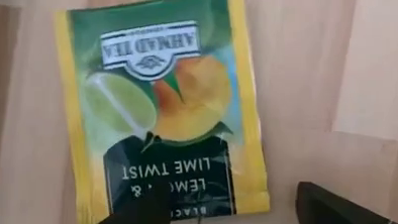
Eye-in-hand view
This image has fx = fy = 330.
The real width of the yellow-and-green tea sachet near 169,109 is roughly 63 mm.
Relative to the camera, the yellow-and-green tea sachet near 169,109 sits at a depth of 107 mm.
